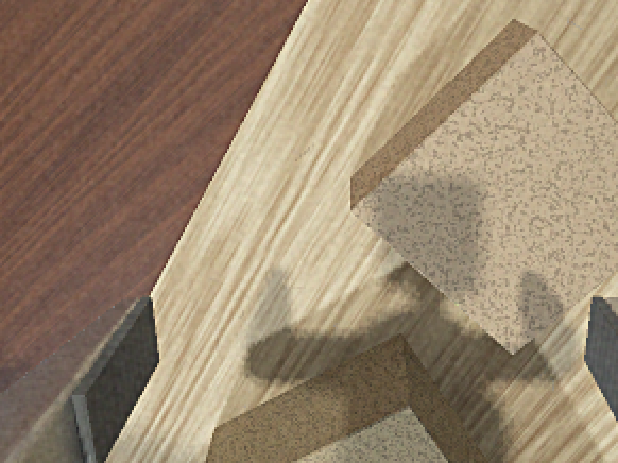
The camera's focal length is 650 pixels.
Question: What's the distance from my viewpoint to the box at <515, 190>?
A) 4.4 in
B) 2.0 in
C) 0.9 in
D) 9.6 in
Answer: D

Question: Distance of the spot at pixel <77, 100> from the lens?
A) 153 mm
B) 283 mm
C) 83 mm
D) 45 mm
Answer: B

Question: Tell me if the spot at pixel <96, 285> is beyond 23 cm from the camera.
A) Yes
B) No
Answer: A

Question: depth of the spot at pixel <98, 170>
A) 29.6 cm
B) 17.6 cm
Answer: A

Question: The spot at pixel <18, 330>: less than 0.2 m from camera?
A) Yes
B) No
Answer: B

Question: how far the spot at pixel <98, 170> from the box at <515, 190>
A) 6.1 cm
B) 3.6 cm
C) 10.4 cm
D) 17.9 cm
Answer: D

